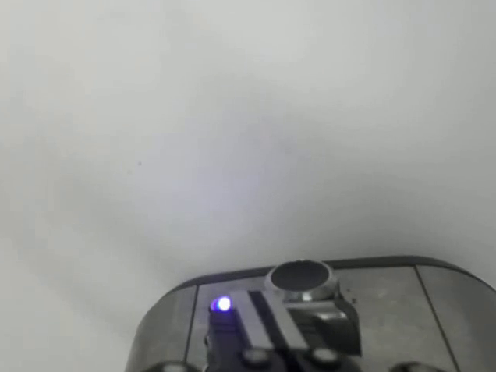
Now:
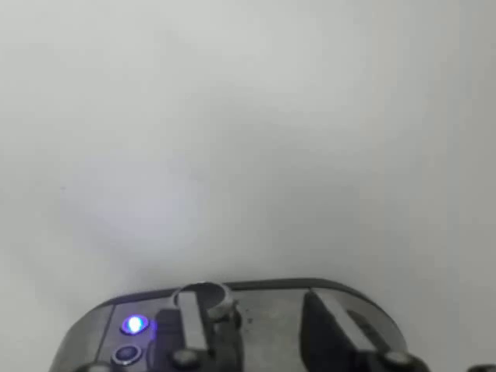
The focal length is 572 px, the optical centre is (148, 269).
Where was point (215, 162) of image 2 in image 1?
[312, 130]
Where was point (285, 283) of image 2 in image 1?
[389, 261]
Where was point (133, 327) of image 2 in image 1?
[223, 307]
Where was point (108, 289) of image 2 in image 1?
[191, 269]
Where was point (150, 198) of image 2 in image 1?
[238, 171]
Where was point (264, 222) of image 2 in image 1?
[364, 195]
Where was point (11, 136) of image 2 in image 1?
[88, 108]
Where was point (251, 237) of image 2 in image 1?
[348, 211]
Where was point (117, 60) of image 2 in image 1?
[207, 20]
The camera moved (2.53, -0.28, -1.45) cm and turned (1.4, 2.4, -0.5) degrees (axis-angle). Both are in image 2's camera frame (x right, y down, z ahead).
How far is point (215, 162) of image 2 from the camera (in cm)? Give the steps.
In image 1: (312, 130)
Lens distortion: small
Corrected for the turn = (312, 130) rotated by (-1.4, -2.4, 0.5) degrees = (287, 147)
Parallax in x = 287 - 215 = 72 px
Pixels from centre = 287 - 148 = 139 px
Depth = (focal length * move right - pixels from centre * move ahead) / parallax = (572 * 2.53 - 139 * (-1.45)) / 72 = (1447.16 - (-201.55)) / 72 = 1648.71 / 72 = 22.9 cm
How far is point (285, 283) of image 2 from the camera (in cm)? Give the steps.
In image 1: (389, 261)
Lens distortion: small
Corrected for the turn = (389, 261) rotated by (-1.4, -2.4, 0.5) degrees = (361, 277)
Parallax in x = 361 - 285 = 76 px
Pixels from centre = 361 - 148 = 213 px
Depth = (focal length * move right - pixels from centre * move ahead) / parallax = (572 * 2.53 - 213 * (-1.45)) / 76 = (1447.16 - (-308.85)) / 76 = 1756.01 / 76 = 23.1 cm
